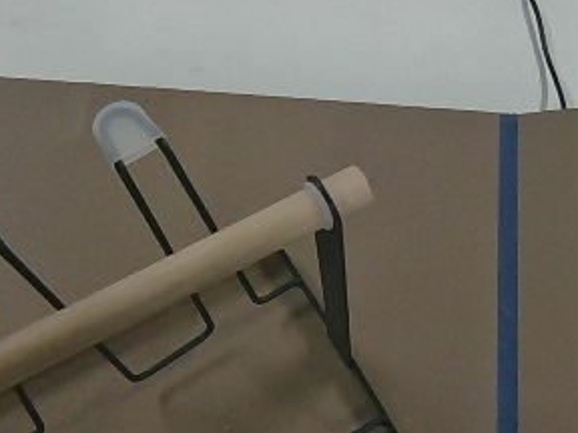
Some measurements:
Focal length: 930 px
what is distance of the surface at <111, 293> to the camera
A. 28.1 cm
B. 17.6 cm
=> A
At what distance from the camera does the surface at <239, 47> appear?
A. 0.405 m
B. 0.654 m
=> B
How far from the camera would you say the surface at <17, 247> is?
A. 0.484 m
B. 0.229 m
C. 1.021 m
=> A
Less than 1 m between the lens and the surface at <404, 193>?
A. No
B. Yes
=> B
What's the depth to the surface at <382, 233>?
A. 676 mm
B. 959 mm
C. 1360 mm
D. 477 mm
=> D
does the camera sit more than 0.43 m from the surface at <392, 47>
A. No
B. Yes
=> B
